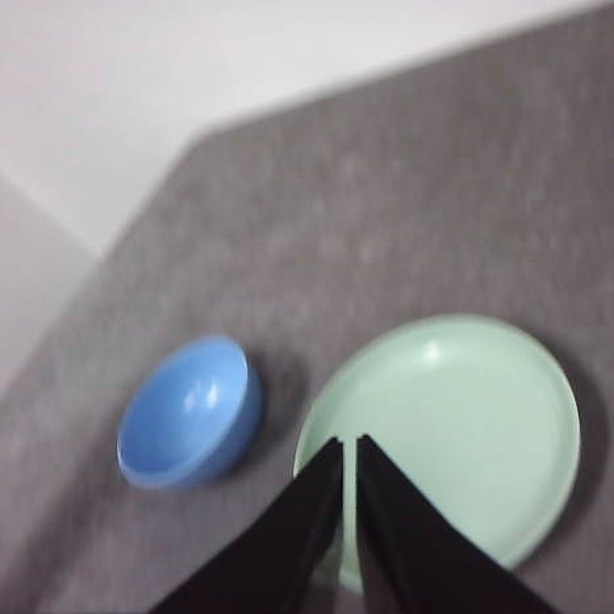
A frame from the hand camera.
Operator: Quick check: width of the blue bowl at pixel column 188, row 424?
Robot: around 0.134 metres
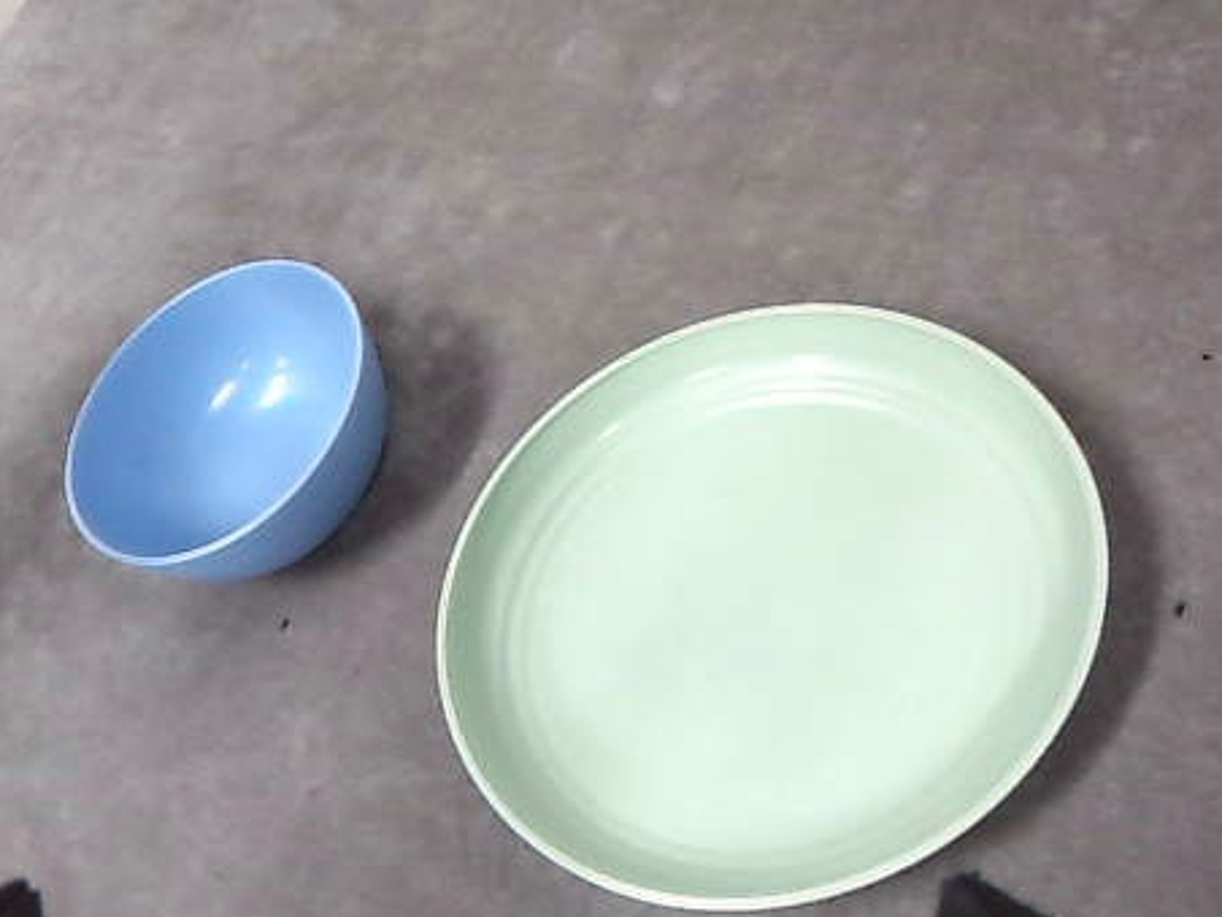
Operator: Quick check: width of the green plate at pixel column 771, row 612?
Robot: around 0.194 metres
